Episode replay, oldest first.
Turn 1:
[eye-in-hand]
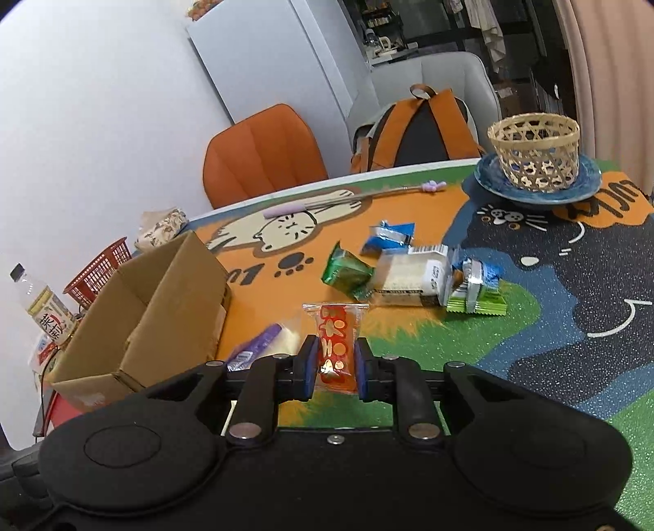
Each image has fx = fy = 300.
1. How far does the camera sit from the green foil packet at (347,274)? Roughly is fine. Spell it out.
twenty-seven centimetres
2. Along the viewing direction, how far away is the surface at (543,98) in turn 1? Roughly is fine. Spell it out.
one hundred fifteen centimetres
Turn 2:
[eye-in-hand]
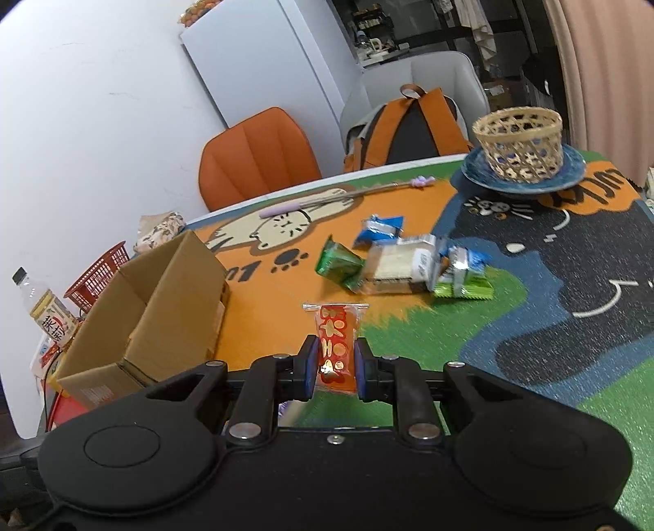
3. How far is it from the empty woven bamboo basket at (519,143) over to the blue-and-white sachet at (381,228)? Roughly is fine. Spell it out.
eighteen centimetres
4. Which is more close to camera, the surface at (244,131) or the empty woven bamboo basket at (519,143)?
the empty woven bamboo basket at (519,143)
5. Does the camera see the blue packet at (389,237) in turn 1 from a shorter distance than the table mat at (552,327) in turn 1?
nope
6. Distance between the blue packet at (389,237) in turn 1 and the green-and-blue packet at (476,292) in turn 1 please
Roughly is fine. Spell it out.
twelve centimetres
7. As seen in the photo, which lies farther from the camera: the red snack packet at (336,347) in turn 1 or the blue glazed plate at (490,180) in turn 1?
the blue glazed plate
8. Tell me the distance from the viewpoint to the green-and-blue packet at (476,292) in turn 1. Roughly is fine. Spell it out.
twenty-one centimetres
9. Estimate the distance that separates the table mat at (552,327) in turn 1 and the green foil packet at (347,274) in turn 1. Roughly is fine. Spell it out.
eighteen centimetres
